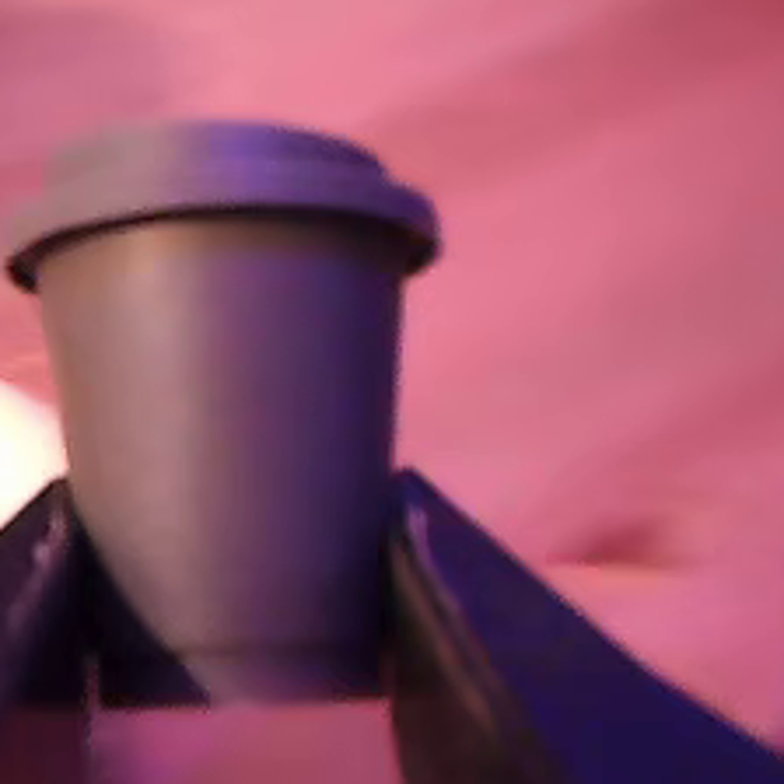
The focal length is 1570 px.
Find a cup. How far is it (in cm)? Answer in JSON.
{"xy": [211, 264], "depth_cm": 10.8}
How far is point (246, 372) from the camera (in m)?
0.107
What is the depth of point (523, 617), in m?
0.098
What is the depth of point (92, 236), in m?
0.111
